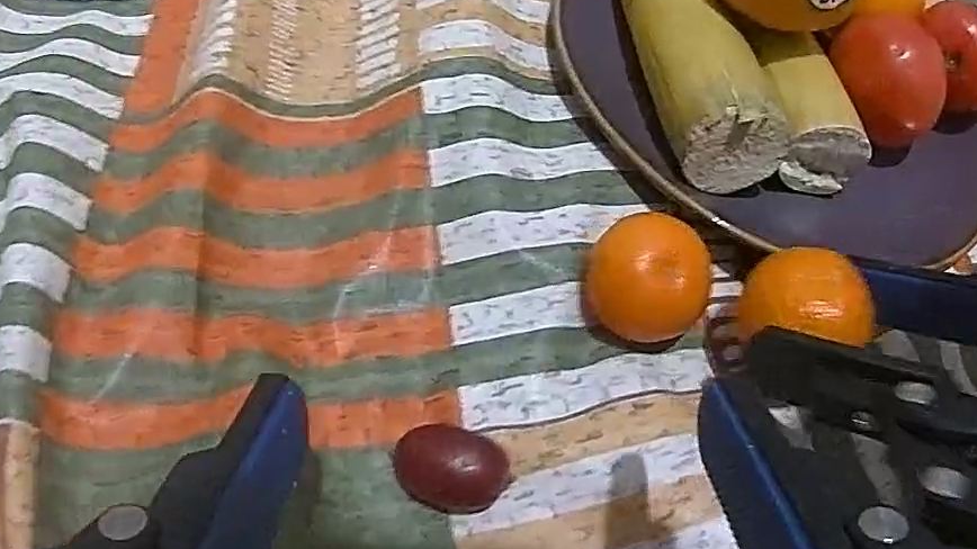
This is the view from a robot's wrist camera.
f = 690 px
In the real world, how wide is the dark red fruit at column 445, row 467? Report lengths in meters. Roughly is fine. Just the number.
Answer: 0.03
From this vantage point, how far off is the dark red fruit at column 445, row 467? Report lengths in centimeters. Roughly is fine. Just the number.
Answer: 15
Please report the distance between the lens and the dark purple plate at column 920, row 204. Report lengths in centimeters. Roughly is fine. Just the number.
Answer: 23
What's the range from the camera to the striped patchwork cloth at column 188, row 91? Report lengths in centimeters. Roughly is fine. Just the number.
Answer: 21
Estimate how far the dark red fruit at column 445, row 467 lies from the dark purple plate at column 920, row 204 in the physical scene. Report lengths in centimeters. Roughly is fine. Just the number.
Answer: 20
